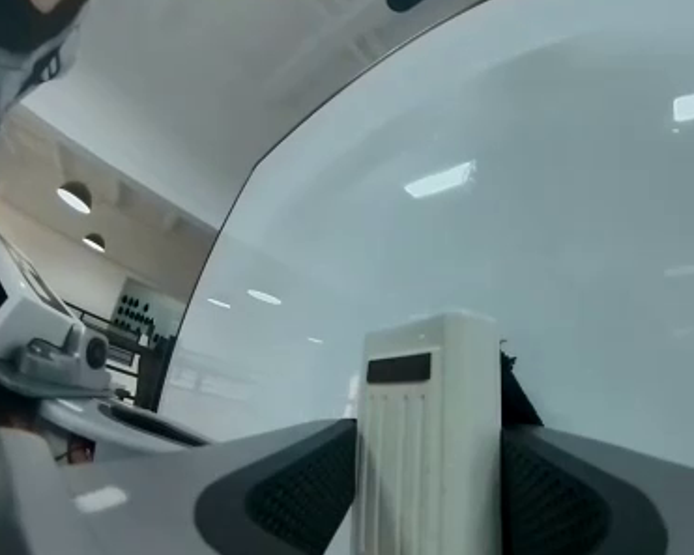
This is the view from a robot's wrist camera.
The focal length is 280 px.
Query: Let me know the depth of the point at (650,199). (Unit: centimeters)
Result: Roughly 8.6 centimeters from the viewpoint.
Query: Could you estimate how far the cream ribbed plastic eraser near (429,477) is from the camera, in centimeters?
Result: Close to 7.3 centimeters.
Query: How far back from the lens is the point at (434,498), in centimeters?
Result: I'd say 6.8 centimeters.
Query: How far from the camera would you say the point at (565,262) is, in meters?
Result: Maybe 0.112 meters.
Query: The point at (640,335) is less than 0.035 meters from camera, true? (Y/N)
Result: N
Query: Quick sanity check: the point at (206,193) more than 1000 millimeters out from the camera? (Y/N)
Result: Y
